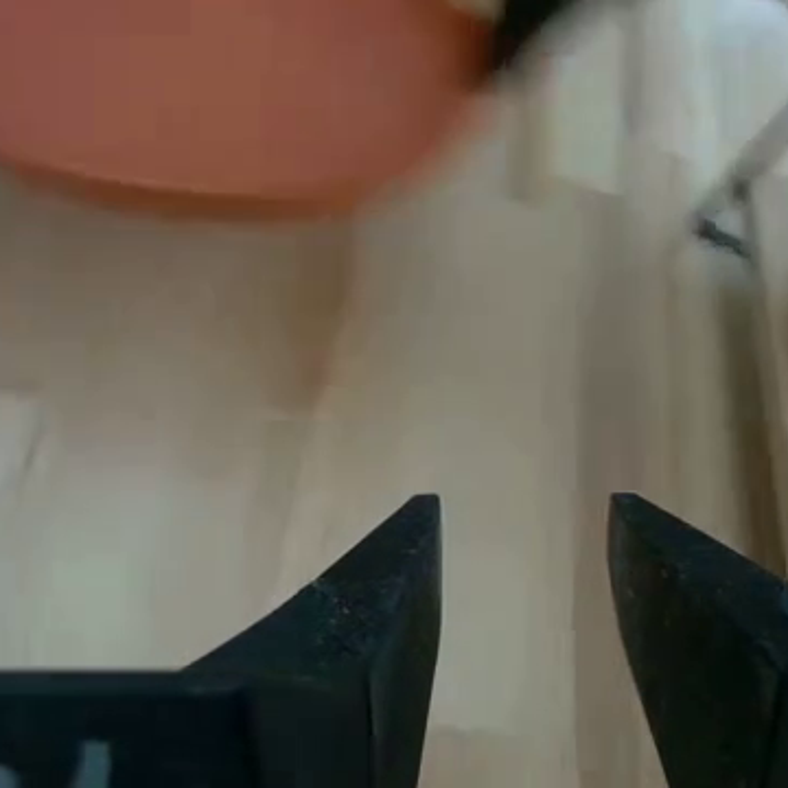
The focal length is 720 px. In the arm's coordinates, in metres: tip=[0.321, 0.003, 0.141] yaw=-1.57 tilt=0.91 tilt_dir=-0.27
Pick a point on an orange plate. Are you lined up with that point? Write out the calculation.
Orange plate: at (165, 99)
Spot straight below the gripper: (354, 666)
Error right in the picture ≈ -0.086 m
Error up in the picture ≈ 0.147 m
Picture right, in the arm's axes = (cos(yaw), sin(yaw)) = (cos(-1.57), sin(-1.57)) = (0.001, -1.000)
Picture up, in the arm's axes = (-sin(yaw), cos(yaw)) = (1.000, 0.001)
Move = error right × picture right + error up × picture up = -0.086 × (0.001, -1.000) + 0.147 × (1.000, 0.001) = (0.147, 0.086) m
Goal = tip + move = (0.321, 0.003) + (0.147, 0.086) = (0.468, 0.089) m
Length of the move = √(0.147² + 0.086²) = 0.170 m
Lined up (within 0.02 m)? 0.170 ≥ 0.02, so no
